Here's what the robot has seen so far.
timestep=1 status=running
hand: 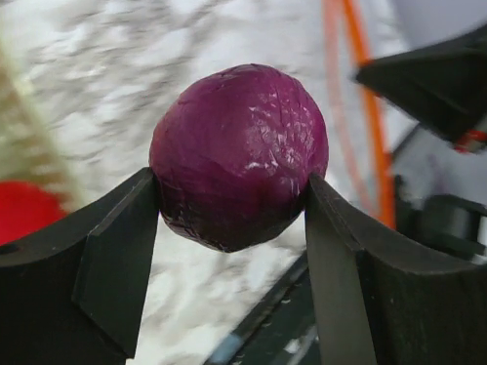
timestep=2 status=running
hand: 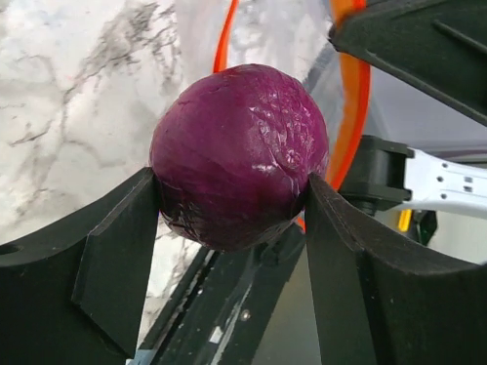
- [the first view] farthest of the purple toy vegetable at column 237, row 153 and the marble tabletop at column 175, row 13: the marble tabletop
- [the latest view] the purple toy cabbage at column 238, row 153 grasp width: 2.6 inches
